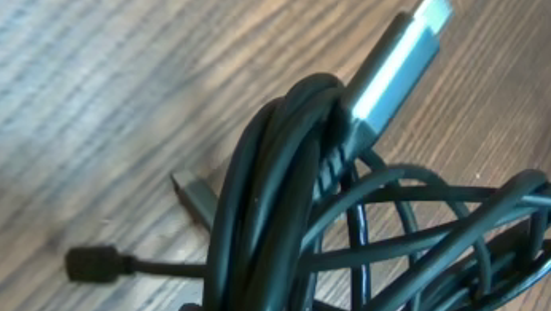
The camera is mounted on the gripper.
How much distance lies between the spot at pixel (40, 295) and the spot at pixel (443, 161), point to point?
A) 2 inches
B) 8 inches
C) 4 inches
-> B
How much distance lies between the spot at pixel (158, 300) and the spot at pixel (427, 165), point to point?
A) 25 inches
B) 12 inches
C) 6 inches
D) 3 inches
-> C
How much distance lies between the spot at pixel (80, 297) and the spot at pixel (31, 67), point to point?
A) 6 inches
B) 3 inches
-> B
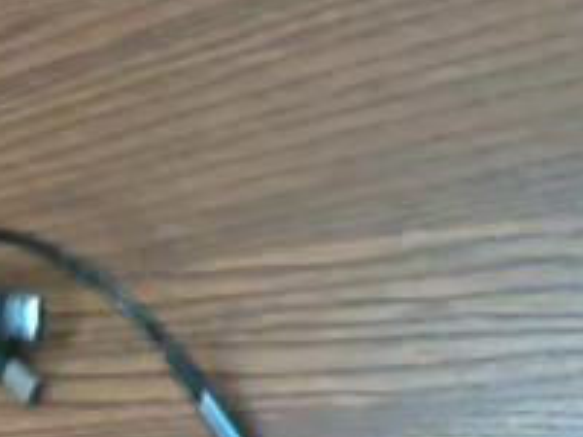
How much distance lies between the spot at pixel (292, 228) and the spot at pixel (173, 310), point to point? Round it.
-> 2 inches.
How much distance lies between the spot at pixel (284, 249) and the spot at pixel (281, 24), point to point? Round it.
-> 4 inches.
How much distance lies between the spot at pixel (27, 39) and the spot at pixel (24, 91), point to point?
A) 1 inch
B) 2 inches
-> A
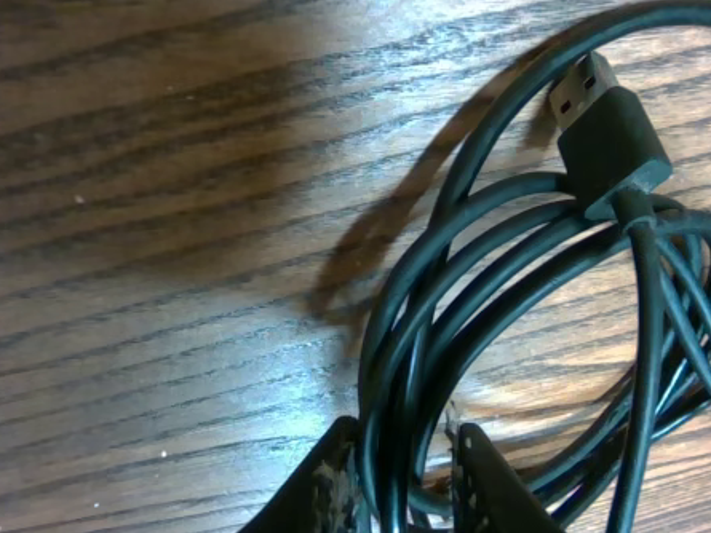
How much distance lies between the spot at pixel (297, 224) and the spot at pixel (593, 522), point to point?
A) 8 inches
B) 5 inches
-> B
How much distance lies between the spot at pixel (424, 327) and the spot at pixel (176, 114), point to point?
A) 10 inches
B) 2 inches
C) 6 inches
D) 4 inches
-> B
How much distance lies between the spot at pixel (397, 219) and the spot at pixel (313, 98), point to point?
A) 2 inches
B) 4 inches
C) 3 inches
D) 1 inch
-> D
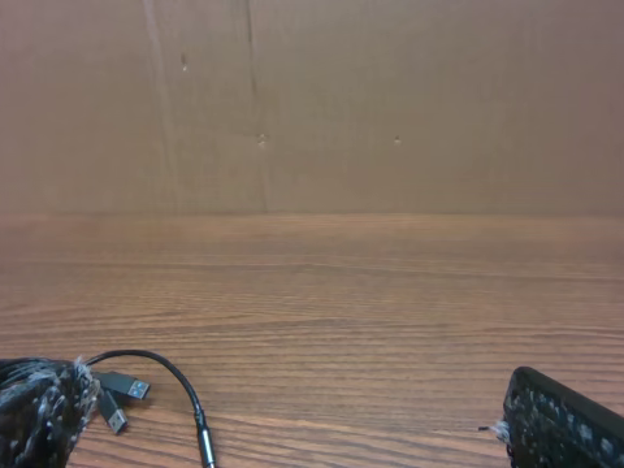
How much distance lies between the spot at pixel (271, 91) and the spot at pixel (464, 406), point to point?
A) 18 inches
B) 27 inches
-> A
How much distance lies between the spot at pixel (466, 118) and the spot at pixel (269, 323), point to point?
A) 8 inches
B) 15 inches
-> B
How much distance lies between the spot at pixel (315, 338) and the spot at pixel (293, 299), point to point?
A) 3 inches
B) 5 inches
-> A
